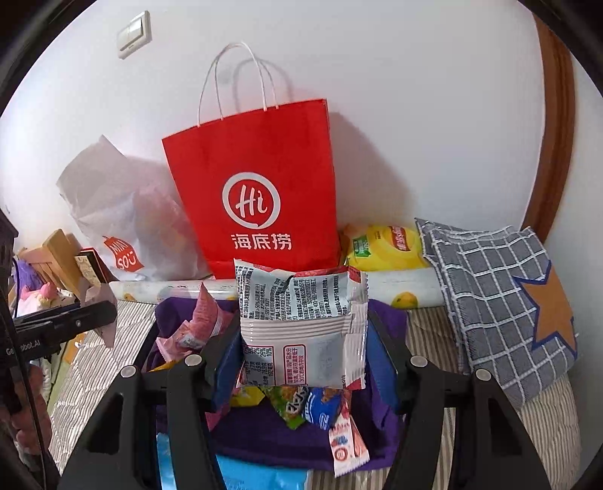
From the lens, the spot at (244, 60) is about 9.7 inches away.
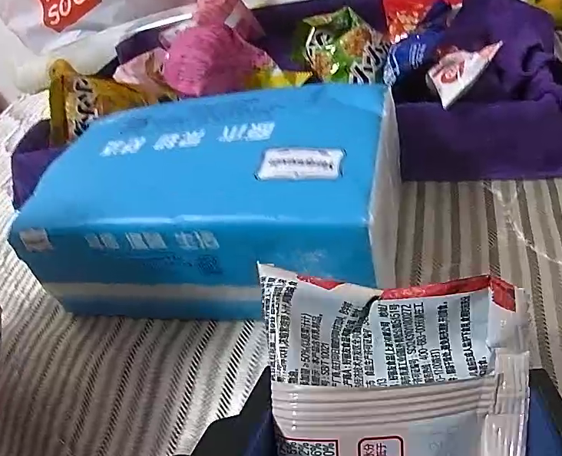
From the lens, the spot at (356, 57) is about 10.2 inches away.
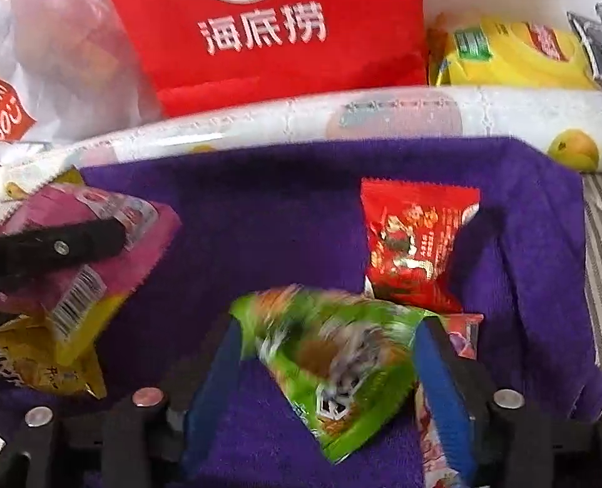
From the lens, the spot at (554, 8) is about 9.8 inches away.
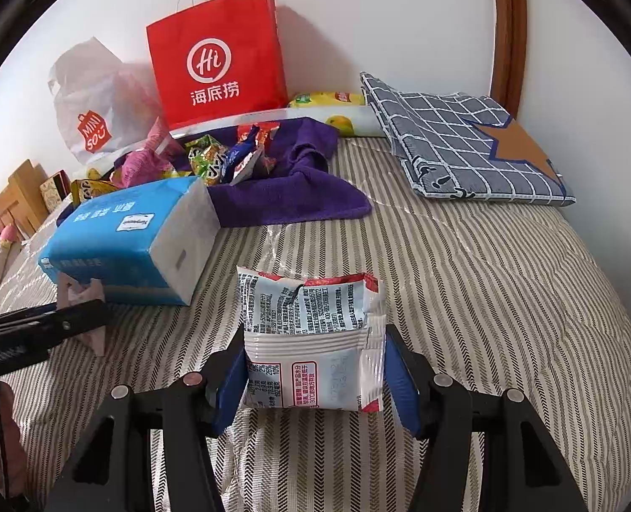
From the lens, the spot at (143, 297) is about 5.8 inches away.
